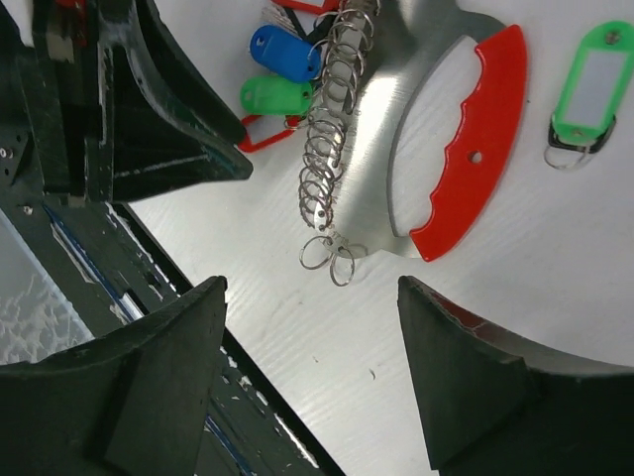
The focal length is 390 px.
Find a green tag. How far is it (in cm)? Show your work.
Position in the image: (599, 74)
Opposite edges: (569, 73), (624, 93)
Span in the image = sqrt((624 - 569)**2 + (93 - 73)**2) = 59 px
Physical span ~ 2.3 cm
Distance = focal length * physical span / span in the image = 390 * 2.3 / 59 = 15.2 cm
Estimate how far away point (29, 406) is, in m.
0.05
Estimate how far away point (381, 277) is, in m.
0.22
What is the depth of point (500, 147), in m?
0.18
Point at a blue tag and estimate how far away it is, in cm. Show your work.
Position in the image: (289, 57)
Opposite edges: (276, 73), (295, 37)
Span in the image = sqrt((295 - 276)**2 + (73 - 37)**2) = 41 px
Physical span ~ 2.1 cm
Distance = focal length * physical span / span in the image = 390 * 2.1 / 41 = 20.0 cm
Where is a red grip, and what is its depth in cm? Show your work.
Position in the image: (478, 153)
Opposite edges: (437, 258), (519, 27)
Span in the image = sqrt((519 - 437)**2 + (258 - 27)**2) = 245 px
Physical span ~ 11.3 cm
Distance = focal length * physical span / span in the image = 390 * 11.3 / 245 = 18.0 cm
